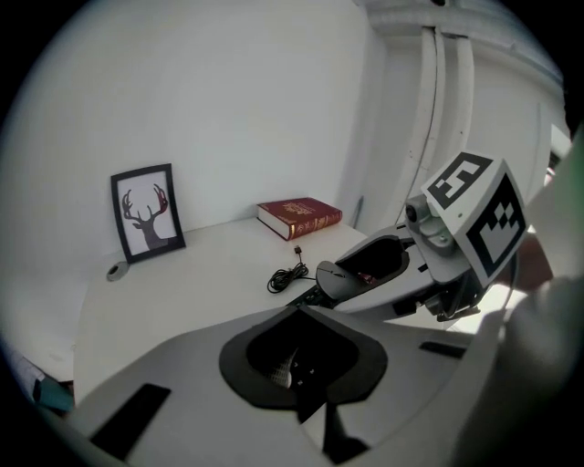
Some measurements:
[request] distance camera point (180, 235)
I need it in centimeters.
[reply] 27.4 cm
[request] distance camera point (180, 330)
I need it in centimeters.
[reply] 13.8 cm
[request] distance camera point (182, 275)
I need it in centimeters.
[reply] 22.0 cm
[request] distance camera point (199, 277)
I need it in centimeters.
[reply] 22.5 cm
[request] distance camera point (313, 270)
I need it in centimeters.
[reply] 29.1 cm
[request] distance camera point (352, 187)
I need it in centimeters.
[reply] 83.1 cm
